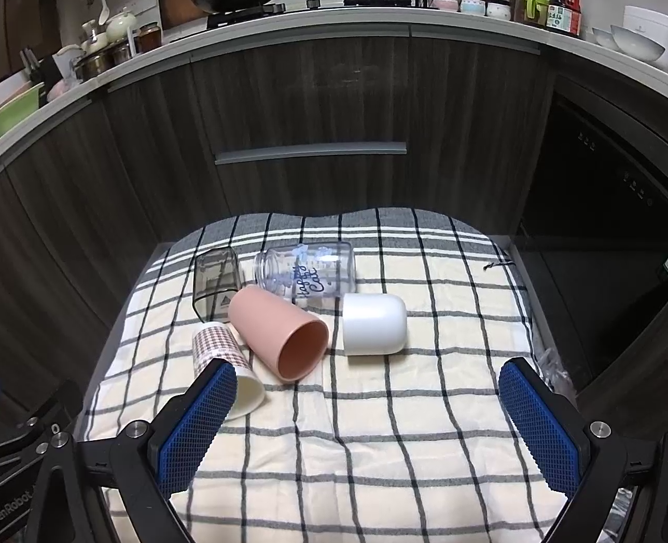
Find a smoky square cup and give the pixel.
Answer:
(215, 279)

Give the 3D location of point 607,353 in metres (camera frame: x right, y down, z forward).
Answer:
(0.585, 0.183, 0.484)

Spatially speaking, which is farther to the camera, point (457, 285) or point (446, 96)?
point (446, 96)

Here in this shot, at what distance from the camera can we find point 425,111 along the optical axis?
768 millimetres

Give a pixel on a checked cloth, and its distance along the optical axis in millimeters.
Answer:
(363, 437), 286 millimeters

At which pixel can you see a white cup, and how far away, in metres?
(375, 323), 0.314 metres

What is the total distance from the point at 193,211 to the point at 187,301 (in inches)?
30.00

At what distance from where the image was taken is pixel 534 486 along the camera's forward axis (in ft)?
0.701

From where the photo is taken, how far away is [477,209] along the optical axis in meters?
0.971

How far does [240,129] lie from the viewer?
850mm

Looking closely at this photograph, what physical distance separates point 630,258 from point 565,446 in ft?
2.062

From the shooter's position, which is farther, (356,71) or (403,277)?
(356,71)

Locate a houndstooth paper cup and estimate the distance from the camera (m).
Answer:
(218, 347), 0.311 m

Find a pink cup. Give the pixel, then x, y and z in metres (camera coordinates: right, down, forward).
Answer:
[280,331], at (-0.053, 0.058, 0.304)

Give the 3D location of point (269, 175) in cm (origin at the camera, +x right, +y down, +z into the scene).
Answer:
(-20.5, -30.0, 95.9)

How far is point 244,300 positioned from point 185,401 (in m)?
0.274

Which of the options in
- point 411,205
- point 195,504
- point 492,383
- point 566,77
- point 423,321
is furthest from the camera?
point 411,205

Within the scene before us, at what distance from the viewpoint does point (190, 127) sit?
2.774ft

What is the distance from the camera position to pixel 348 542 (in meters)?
0.210

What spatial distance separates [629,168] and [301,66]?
2.633 feet

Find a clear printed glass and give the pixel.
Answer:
(306, 271)

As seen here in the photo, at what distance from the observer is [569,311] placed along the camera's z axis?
25.94 inches

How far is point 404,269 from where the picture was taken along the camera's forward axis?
0.439 m
